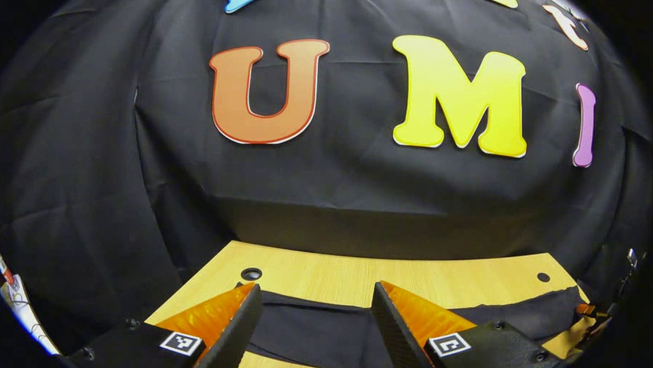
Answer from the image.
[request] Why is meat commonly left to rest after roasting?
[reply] Resting allows the meat to retain more of its juices when it is carved.
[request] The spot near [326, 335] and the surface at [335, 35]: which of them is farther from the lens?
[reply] the surface at [335, 35]
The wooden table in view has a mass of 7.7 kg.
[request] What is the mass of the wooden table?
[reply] 7.7 kg
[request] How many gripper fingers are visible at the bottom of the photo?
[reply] There are two gripper fingers visible.
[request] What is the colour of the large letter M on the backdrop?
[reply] Bright yellow
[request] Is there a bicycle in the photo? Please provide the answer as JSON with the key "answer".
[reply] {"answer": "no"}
